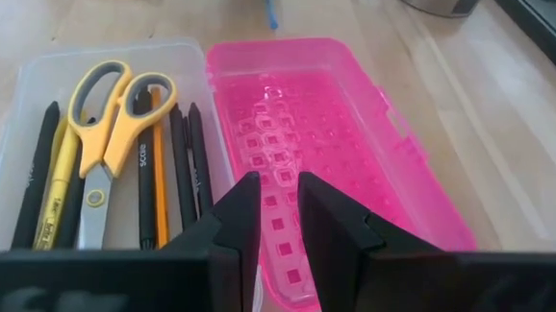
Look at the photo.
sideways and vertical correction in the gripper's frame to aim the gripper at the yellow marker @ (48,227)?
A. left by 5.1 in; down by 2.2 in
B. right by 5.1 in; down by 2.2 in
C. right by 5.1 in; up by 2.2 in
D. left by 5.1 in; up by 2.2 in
A. left by 5.1 in; down by 2.2 in
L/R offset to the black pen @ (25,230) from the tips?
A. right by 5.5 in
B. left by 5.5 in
B. left by 5.5 in
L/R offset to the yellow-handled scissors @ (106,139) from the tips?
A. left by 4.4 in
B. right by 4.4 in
A. left by 4.4 in
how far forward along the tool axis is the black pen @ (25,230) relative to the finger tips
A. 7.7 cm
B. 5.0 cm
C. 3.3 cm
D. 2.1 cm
B. 5.0 cm
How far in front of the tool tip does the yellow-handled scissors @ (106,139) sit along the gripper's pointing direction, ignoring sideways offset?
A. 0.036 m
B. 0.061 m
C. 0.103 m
C. 0.103 m
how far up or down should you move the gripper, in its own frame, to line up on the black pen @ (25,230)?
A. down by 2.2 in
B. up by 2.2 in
A. down by 2.2 in
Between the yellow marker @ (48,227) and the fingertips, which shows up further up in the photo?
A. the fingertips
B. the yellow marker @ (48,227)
A. the fingertips
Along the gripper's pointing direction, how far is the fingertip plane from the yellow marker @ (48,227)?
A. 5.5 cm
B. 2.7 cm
A. 5.5 cm
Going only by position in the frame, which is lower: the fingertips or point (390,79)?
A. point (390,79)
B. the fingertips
B. the fingertips
